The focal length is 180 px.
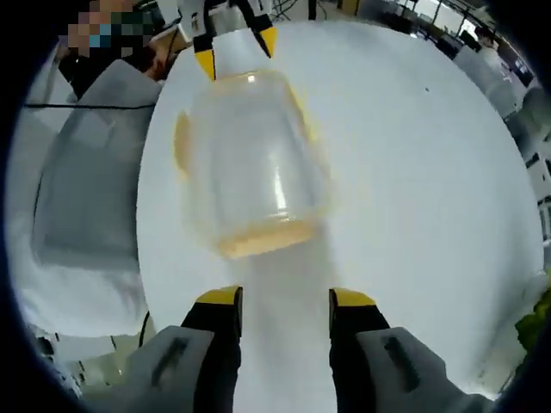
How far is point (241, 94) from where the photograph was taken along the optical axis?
0.248 m

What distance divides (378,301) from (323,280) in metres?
0.067

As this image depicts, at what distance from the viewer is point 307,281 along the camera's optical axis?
167 millimetres

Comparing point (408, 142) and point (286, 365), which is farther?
point (408, 142)

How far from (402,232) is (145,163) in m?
0.379

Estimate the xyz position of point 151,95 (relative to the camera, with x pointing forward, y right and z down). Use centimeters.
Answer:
(28.6, -31.0, -27.5)

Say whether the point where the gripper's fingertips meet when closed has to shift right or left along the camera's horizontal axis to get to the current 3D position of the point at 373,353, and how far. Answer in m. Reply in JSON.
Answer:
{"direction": "right", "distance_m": 0.021}

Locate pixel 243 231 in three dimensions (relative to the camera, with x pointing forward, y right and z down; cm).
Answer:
(18.6, -4.0, 2.3)

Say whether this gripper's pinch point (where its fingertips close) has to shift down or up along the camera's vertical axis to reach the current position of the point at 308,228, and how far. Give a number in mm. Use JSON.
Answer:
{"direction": "up", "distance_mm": 36}

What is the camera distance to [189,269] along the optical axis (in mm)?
179

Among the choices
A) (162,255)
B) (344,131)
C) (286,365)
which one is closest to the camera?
(286,365)

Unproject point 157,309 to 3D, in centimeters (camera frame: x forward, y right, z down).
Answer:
(16.6, -15.9, 12.7)

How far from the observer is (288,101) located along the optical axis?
235 millimetres

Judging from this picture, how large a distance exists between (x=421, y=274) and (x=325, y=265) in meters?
0.121

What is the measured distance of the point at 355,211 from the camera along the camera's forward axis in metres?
0.183

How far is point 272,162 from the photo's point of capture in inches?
8.12

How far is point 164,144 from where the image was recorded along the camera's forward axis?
0.772 feet

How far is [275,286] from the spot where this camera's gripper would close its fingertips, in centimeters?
4.9

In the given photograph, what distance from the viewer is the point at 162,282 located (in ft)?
0.577

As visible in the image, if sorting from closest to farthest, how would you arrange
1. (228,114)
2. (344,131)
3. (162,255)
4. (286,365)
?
(286,365) < (162,255) < (344,131) < (228,114)

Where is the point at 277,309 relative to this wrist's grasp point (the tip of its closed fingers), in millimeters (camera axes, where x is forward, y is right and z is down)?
(34, -15, 44)

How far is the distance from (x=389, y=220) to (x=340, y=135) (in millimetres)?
121

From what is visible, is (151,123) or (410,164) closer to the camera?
(410,164)

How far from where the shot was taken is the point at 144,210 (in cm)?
20.6

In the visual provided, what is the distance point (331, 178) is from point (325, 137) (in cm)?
5.9

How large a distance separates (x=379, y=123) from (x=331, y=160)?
10.6cm

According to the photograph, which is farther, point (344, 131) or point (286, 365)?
point (344, 131)
